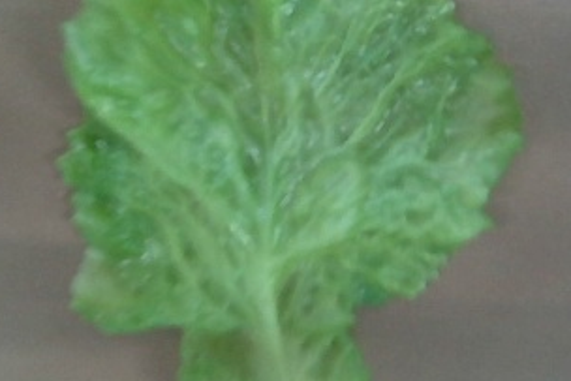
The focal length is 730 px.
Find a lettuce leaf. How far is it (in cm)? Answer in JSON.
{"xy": [288, 216], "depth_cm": 17.9}
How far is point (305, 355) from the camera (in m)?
0.200
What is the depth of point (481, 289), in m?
0.218
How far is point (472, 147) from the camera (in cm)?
18.3
